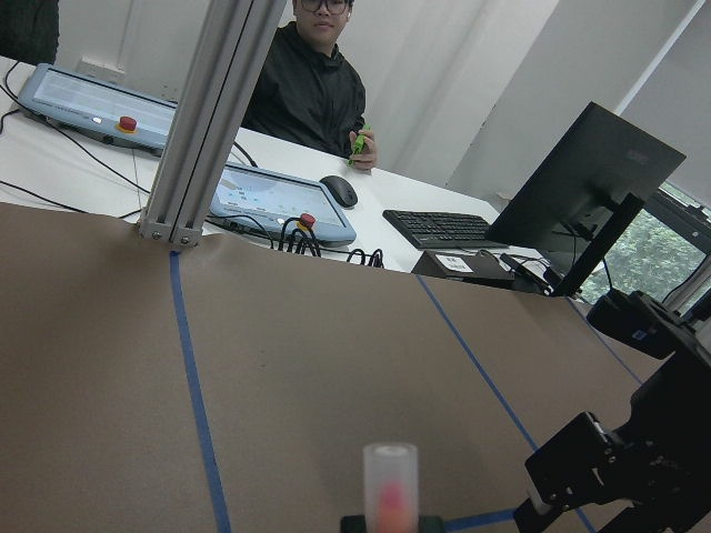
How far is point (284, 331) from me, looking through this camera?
Looks like 58.0 centimetres.

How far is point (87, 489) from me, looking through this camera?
Looks like 35.1 centimetres.

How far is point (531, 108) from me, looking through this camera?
Looks like 234.3 centimetres.

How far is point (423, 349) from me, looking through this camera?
Looks like 67.9 centimetres.

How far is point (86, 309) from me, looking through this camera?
Looks like 47.6 centimetres.

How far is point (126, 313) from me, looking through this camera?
Looks like 49.4 centimetres.

